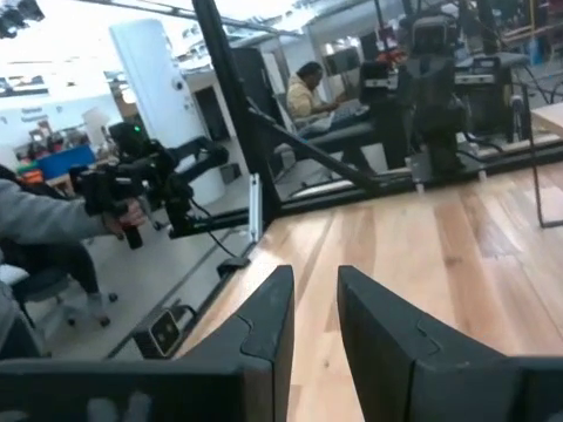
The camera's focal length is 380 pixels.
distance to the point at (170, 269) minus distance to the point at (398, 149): 1887 mm.
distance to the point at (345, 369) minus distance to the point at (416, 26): -186 mm.
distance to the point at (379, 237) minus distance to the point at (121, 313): -1996 mm.
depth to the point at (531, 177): 626 mm.
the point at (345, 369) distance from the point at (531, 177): 490 mm.
